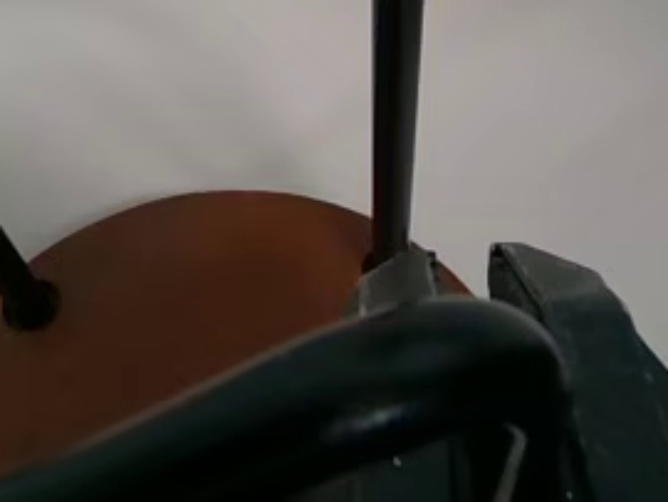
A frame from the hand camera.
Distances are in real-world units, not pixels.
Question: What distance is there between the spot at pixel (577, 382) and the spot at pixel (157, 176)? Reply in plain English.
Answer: The actual distance between the spot at pixel (577, 382) and the spot at pixel (157, 176) is close to 13.8 centimeters.

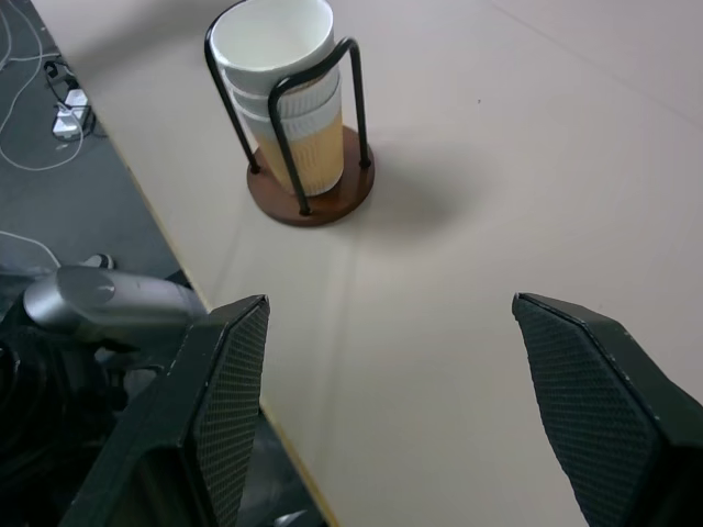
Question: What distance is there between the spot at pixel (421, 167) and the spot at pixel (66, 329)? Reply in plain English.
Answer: The actual distance between the spot at pixel (421, 167) and the spot at pixel (66, 329) is close to 38.0 centimeters.

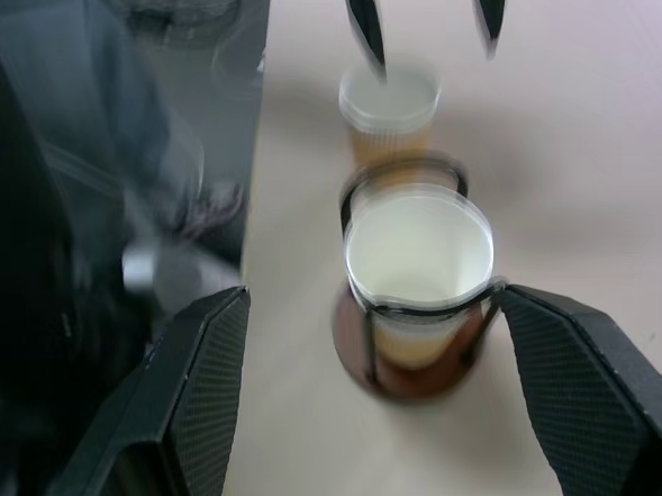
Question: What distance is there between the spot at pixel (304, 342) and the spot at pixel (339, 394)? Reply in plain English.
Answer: The actual distance between the spot at pixel (304, 342) and the spot at pixel (339, 394) is close to 4.5 centimeters.

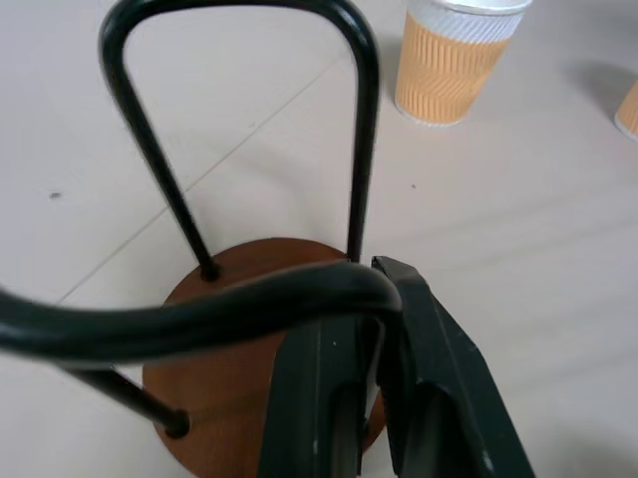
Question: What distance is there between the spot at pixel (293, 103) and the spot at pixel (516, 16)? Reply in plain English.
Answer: The actual distance between the spot at pixel (293, 103) and the spot at pixel (516, 16) is close to 15.1 centimeters.

